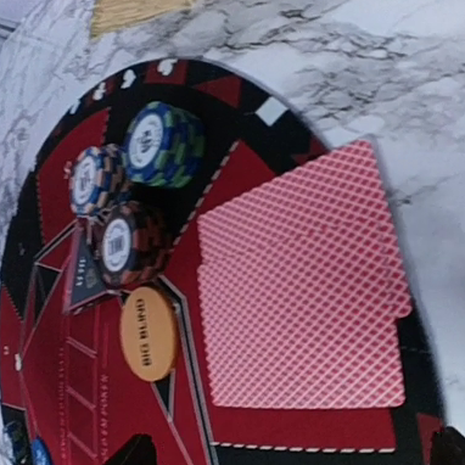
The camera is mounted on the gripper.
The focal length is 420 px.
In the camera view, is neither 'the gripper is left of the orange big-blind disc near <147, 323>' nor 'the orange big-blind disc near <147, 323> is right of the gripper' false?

no

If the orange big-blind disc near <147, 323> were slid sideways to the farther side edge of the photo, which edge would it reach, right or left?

right

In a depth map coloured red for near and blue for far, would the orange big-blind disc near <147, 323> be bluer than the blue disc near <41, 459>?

no

